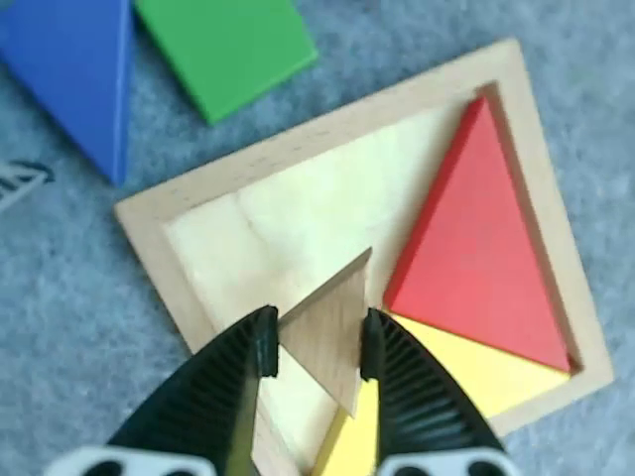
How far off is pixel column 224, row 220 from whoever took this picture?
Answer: Looks like 12.9 cm.
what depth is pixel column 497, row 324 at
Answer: Approximately 14.0 cm.
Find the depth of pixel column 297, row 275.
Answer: Its depth is about 13.5 cm.
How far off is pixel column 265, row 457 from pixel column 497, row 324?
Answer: Approximately 8.3 cm.
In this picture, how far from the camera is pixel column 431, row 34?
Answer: Around 13.0 cm.
